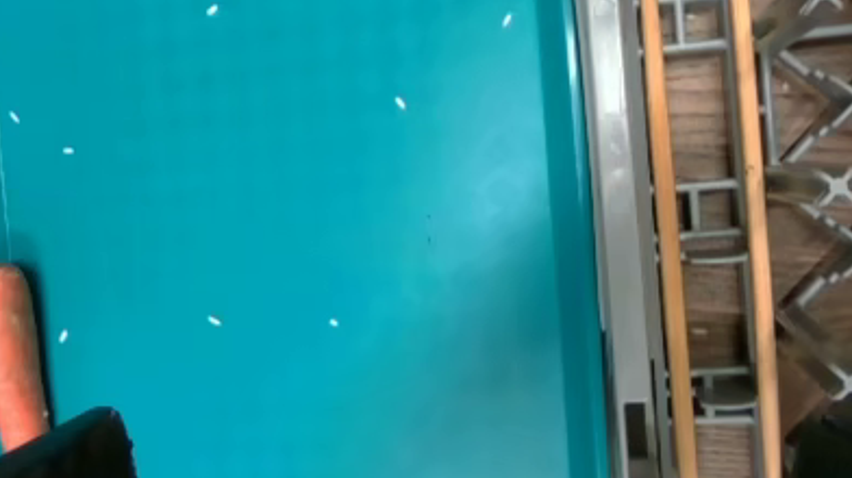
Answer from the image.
Query: For alignment with the orange carrot near (1, 326), is a rightward move of the end effector required? (yes/no)
Result: no
Query: Would a 90 mm advance of the TCP along its approach vector fall short of the orange carrot near (1, 326)? (yes/no)
Result: yes
Query: Please report the distance between the fingertips and the teal tray near (261, 59). Measure in mm. Leave out the unit.
Result: 256
